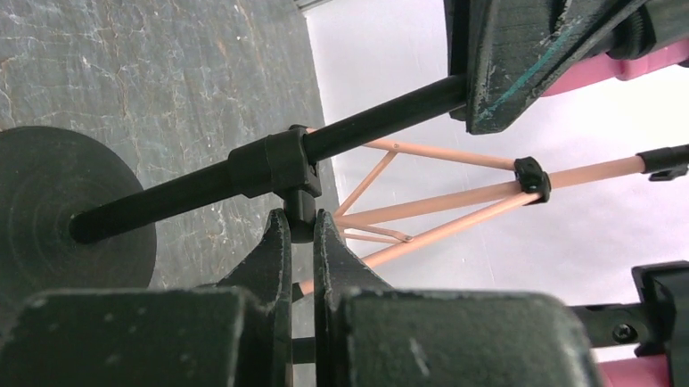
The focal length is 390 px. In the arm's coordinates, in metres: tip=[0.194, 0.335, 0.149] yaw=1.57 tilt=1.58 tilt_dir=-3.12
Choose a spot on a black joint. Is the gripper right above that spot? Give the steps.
Black joint: at (532, 177)
Where the gripper would land: (80, 268)
Offset right in the picture ~ 0.285 m
Offset up in the picture ~ 0.190 m
Picture right, in the arm's axes = (cos(yaw), sin(yaw)) = (cos(1.57), sin(1.57)) = (0.001, 1.000)
Picture up, in the arm's axes = (-sin(yaw), cos(yaw)) = (-1.000, 0.001)
Move = offset right * picture right + offset up * picture up = 0.285 * (0.001, 1.000) + 0.190 * (-1.000, 0.001) = (-0.190, 0.285) m
Goal = tip + move = (0.194, 0.335) + (-0.190, 0.285) = (0.004, 0.620) m
Distance to move = sqrt((-0.190)**2 + 0.285**2) = 0.343 m
Lined up (within 0.02 m)? 0.343 >= 0.02, so no
